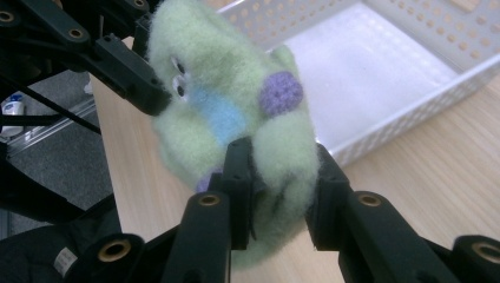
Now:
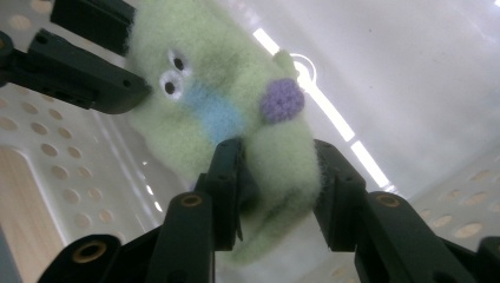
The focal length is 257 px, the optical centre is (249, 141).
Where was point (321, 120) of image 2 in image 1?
[338, 105]
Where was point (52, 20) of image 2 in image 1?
moved
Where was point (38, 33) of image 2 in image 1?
moved
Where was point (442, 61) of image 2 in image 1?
[400, 83]
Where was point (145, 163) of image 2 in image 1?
hidden
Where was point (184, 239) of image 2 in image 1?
on the gripper
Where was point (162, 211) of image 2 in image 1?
hidden
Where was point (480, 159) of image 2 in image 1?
[416, 123]
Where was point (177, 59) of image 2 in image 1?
moved
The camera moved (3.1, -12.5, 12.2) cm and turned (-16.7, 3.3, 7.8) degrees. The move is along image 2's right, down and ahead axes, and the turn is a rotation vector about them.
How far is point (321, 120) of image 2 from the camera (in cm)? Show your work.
In image 1: (338, 105)
Lens distortion: small
Without the rotation = (338, 105) rotated by (16.7, -3.3, -7.8) degrees = (318, 12)
Shift in y = 12 − 120 = -108 px
Pixels from centre = 12 − 141 = -129 px
Depth = (focal length × move down − pixels from centre × move ahead) ÷ shift = (257 × (-12.5) − (-129) × 12.2) ÷ (-108) = (-3212.5 − (-1573.8)) ÷ (-108) = -1638.7 ÷ (-108) = 15.2 cm
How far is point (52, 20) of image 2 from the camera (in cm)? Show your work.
In image 1: it moved, so can't triangulate
Depth by eye ≈ 10.5 cm
